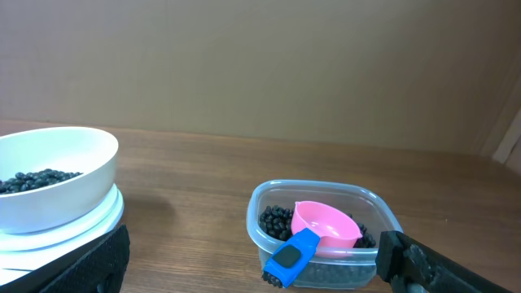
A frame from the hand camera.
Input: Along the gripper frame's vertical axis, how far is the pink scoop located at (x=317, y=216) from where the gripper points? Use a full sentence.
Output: The up/down move of the end effector in its own frame that lines it up with the pink scoop located at (x=317, y=216) is 0.136 metres down.
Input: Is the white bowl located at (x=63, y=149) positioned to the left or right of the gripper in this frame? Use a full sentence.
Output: With the gripper as reference, the white bowl located at (x=63, y=149) sits to the left.
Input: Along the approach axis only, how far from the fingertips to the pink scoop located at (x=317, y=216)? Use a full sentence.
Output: The forward offset of the pink scoop located at (x=317, y=216) from the gripper's fingertips along the tool axis is 0.179 metres.
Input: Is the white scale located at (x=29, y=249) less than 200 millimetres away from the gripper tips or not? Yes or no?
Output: No.
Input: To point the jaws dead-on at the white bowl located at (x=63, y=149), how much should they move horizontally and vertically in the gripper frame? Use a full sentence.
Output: The sideways and vertical offset from the gripper's axis to the white bowl located at (x=63, y=149) is 0.277 metres left and 0.087 metres down.
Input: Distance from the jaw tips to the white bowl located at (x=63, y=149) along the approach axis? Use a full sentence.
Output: Moving straight along its axis, the tool tip reaches the level of the white bowl located at (x=63, y=149) after 0.262 metres.
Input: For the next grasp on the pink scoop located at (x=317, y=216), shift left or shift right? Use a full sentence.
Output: To line up with the pink scoop located at (x=317, y=216), the gripper must shift right.
